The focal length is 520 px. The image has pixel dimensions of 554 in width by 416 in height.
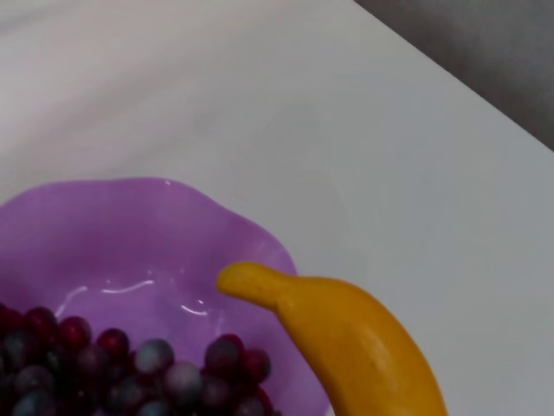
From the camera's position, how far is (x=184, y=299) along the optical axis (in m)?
0.33

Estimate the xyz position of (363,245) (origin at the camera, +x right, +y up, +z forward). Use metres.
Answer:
(0.058, -0.026, 0.376)

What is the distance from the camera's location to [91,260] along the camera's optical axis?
0.31 m

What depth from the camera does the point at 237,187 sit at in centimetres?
37.9

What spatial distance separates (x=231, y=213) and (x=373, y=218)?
12.9cm

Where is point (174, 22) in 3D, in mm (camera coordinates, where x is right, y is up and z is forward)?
(-94, 162, 457)

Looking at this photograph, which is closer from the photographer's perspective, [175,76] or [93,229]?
[93,229]

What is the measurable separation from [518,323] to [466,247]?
63 mm

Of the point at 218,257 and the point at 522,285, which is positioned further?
the point at 522,285

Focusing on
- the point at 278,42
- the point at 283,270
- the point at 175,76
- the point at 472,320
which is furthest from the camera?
the point at 278,42

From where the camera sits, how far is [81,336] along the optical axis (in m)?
0.28

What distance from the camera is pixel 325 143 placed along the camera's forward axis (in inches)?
16.54

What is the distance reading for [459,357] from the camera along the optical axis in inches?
13.69

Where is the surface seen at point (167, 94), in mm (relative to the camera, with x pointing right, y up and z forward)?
(-90, 89, 411)

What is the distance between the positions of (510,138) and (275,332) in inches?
11.83

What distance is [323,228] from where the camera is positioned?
376 mm

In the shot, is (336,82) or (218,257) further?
(336,82)

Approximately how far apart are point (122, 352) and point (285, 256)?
0.10m

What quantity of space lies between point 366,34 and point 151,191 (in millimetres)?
301

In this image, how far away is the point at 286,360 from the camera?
290 mm

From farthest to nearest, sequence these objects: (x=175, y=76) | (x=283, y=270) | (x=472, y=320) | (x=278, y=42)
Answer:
(x=278, y=42)
(x=175, y=76)
(x=472, y=320)
(x=283, y=270)

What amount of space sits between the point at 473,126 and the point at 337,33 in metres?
0.15

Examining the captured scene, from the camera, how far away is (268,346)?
0.982 feet
